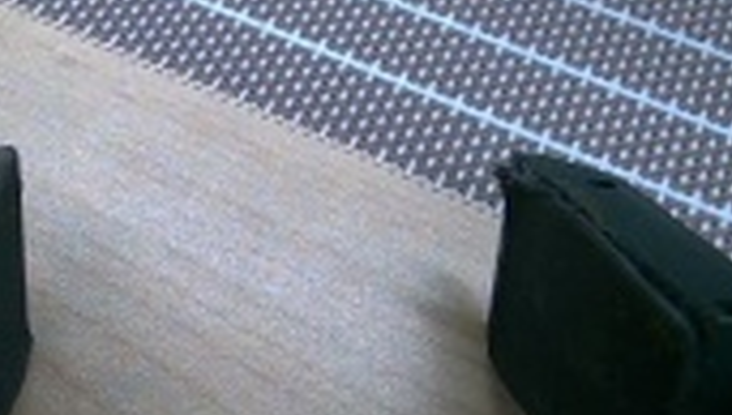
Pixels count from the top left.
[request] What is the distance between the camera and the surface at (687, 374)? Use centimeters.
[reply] 7.1 cm
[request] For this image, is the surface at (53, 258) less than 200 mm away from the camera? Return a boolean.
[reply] true
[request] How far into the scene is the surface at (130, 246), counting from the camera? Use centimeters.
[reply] 11.1 cm
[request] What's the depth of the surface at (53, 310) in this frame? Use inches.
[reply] 4.2 in
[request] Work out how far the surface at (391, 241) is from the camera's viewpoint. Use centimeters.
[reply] 11.8 cm
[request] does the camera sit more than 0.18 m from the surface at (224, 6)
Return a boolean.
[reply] false
